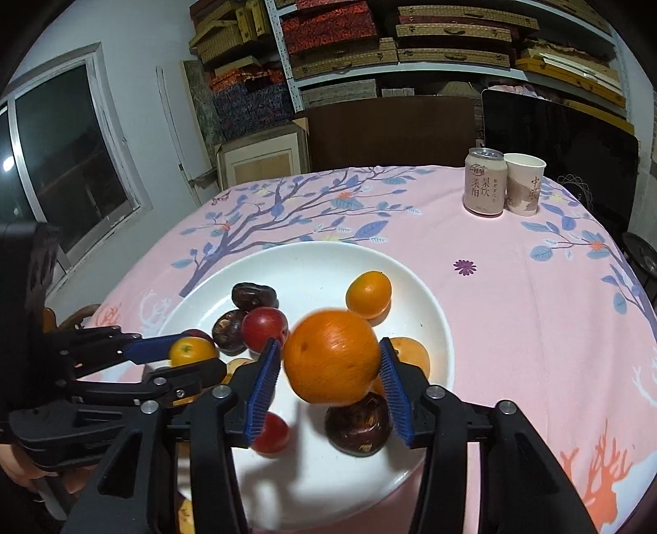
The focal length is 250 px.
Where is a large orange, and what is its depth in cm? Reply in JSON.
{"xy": [331, 356], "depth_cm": 9.6}
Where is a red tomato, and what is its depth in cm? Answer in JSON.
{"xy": [274, 438], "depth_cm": 12.8}
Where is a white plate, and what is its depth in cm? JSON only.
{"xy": [313, 484], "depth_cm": 11.7}
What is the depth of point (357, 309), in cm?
19.8
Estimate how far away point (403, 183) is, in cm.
42.2
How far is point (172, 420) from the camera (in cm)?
6.1
